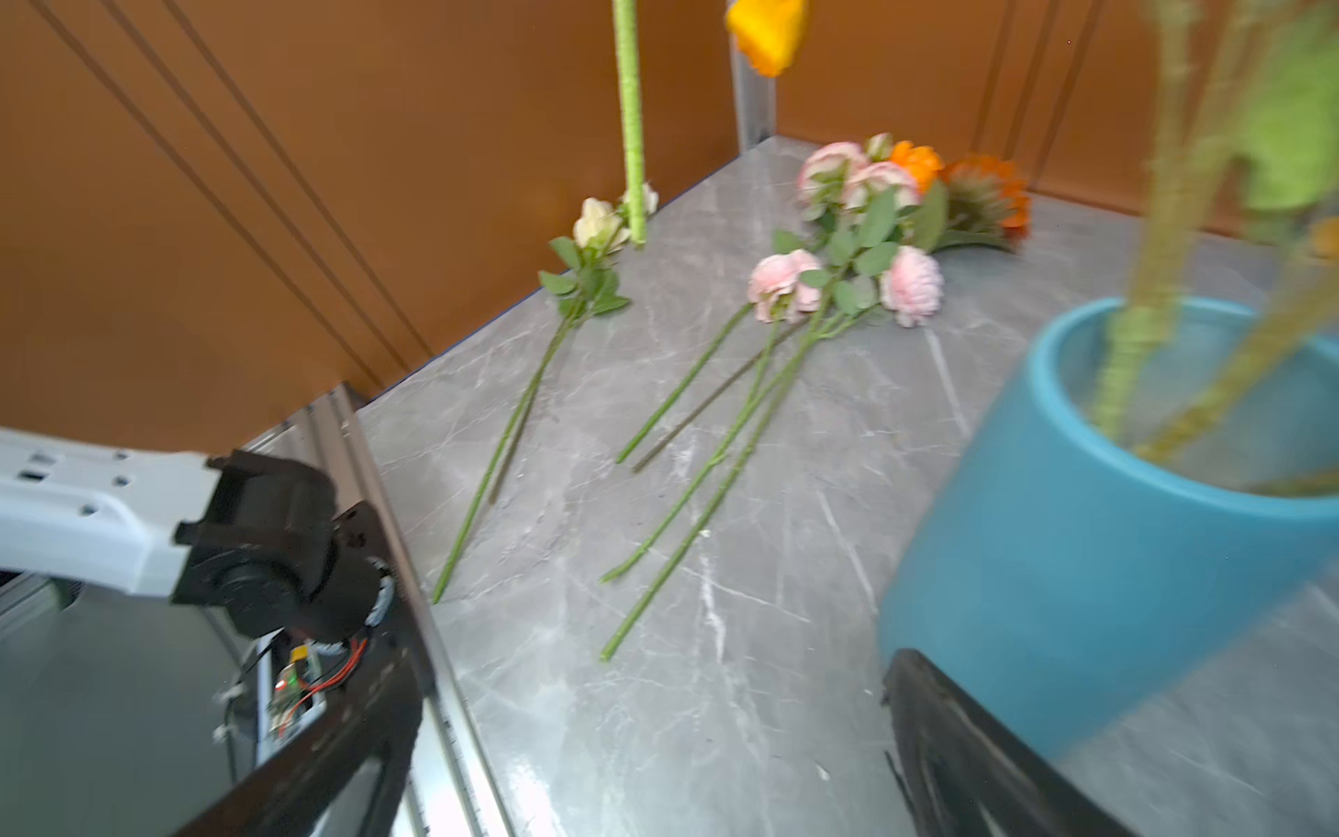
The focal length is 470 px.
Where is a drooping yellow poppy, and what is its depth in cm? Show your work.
Pixel: (774, 47)
Edge pixels: (736, 38), (801, 38)
Size in the image = 801 − 736 = 65 px
Actual size ≈ 3.4 cm
Distance = focal length × actual size / size in the image = 470 × 3.4 / 65 = 24.6 cm
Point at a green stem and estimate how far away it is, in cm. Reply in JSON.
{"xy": [565, 326], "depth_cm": 54.9}
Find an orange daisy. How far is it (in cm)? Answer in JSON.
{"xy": [918, 158], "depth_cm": 52.0}
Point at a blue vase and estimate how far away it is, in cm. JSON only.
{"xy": [1085, 568], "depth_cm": 12.7}
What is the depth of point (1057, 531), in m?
0.129
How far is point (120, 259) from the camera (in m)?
0.432
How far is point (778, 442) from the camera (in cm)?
39.2
